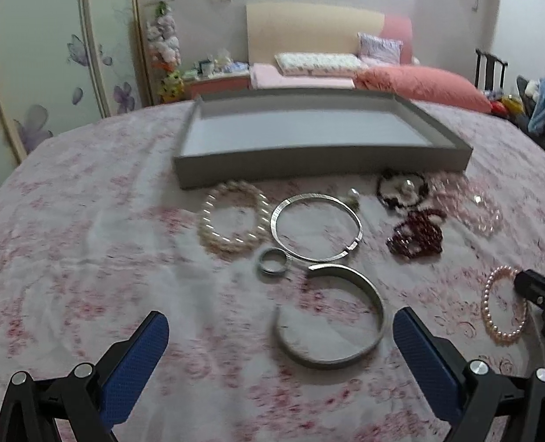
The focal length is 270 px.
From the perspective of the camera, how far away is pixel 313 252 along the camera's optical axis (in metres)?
0.187

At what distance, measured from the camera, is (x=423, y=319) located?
0.468ft

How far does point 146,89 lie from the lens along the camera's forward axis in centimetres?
193.6

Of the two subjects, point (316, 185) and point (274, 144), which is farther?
point (274, 144)

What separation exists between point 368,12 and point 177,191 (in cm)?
247.9

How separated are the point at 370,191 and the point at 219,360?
191 mm

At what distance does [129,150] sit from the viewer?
1.056 feet

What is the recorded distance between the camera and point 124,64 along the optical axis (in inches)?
58.63

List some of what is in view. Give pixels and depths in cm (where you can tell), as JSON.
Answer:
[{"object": "white pearl bracelet", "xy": [232, 224]}, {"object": "small ring", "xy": [273, 262]}, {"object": "thin silver bangle", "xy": [316, 227]}, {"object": "grey tray", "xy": [322, 158], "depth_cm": 23.9}, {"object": "flowered bedspread", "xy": [85, 278], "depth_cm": 16.8}, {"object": "black necklace", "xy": [403, 191]}]

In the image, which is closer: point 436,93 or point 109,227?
point 109,227

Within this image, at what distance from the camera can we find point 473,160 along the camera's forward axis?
294 mm

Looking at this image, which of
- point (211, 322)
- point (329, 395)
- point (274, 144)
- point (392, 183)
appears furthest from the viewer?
point (274, 144)

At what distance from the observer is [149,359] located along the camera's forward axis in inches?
3.30

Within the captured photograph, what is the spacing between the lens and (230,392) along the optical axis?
11.7 centimetres

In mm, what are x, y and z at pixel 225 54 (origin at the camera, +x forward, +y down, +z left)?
(1893, -1370, 391)

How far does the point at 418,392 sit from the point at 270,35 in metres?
2.351

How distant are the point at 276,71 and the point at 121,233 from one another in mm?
1961

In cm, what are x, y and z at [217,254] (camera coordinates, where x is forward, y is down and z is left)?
(18.7, 2.3, 3.9)
